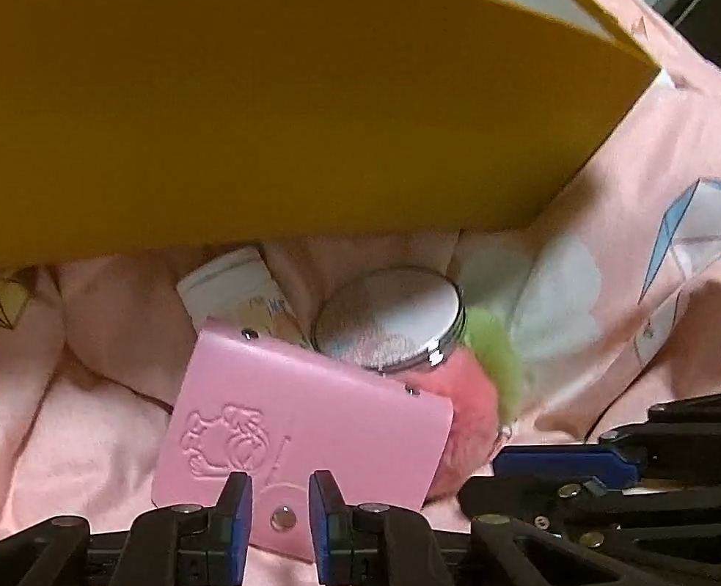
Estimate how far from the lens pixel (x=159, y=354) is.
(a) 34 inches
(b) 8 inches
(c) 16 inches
b
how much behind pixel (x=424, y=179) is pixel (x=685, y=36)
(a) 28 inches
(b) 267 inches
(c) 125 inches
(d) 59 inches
d
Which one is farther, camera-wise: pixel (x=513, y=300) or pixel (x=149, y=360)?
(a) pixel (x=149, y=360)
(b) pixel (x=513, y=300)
b
